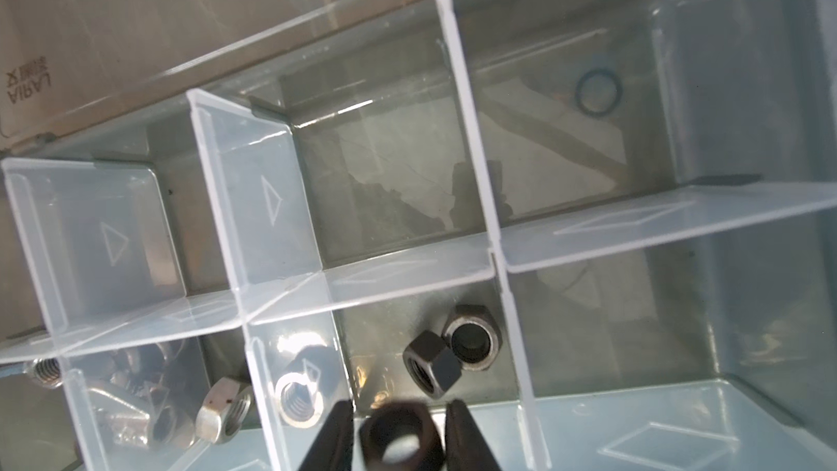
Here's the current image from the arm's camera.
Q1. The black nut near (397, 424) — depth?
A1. 90 mm

